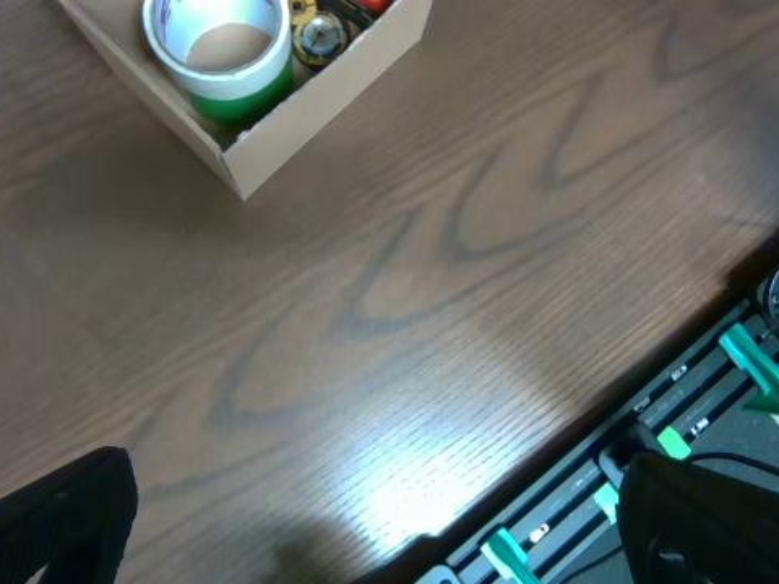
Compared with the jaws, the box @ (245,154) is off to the left.
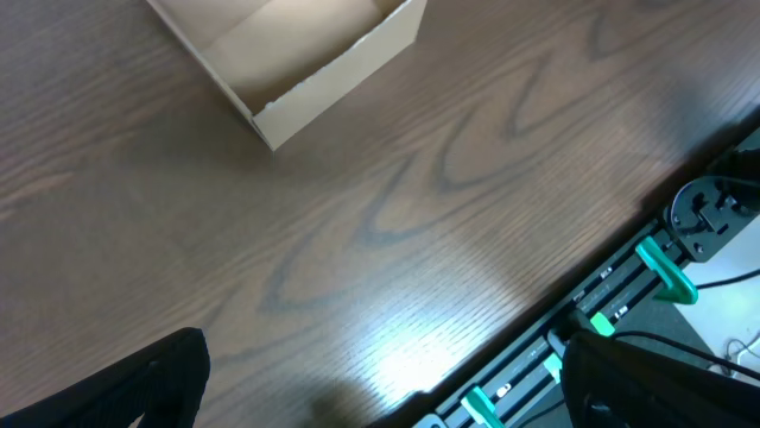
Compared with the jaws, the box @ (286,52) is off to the left.
